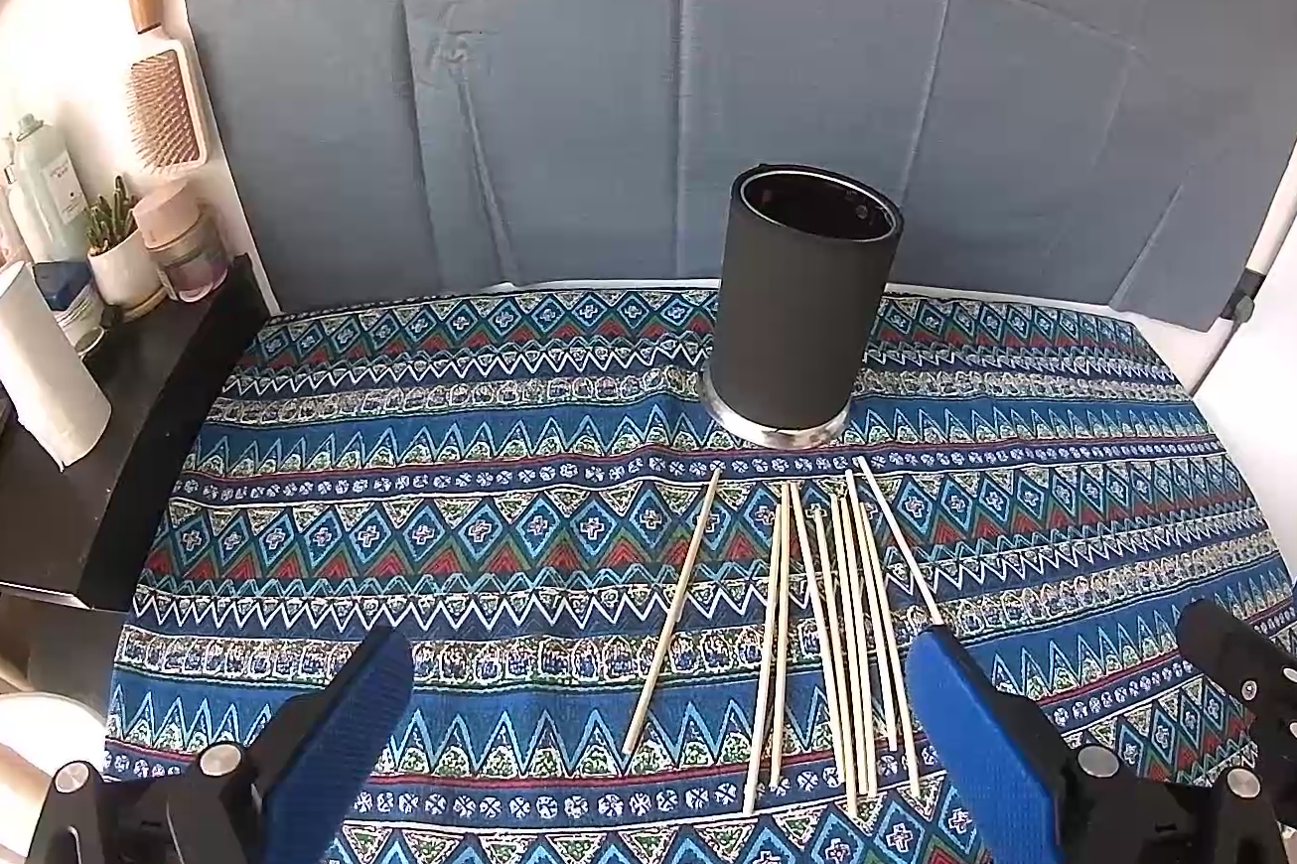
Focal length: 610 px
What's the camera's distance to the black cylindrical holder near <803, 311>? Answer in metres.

0.348

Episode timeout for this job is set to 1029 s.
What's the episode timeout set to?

1029 s

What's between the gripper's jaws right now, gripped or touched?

Nothing clearly gripped; jaws are open

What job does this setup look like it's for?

Probably putting thin sticks into a container

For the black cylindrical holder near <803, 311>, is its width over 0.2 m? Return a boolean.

False

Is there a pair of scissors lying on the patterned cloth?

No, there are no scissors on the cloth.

